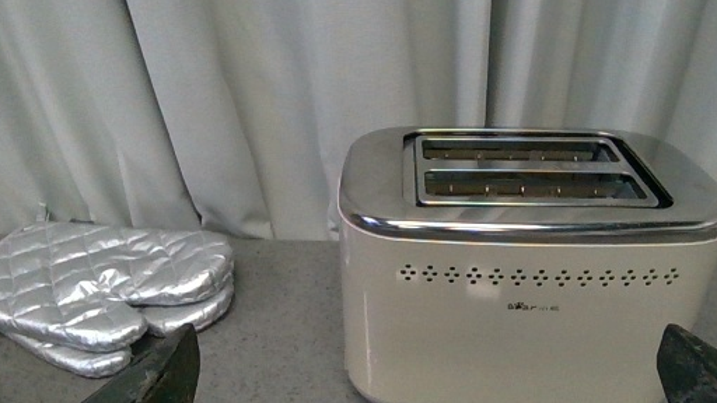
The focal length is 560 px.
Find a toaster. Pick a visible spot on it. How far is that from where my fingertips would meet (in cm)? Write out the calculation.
Where the fingertips would meet: pixel (415, 338), depth ≈ 10.0 cm
Toaster: pixel (532, 293), depth ≈ 34.2 cm
Ahead = object depth - fingertip depth = 34.2 - 10.0 = 24.2 cm
Right of the fingertips ≈ 9.1 cm
Down from the fingertips ≈ 2.6 cm
Straight-line distance = √(ahead² + right² + down²) = √(24.2² + 9.1² + 2.6²) = 26.0 cm
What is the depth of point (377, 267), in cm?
34.5
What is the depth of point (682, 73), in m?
0.562
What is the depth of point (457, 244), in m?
0.327
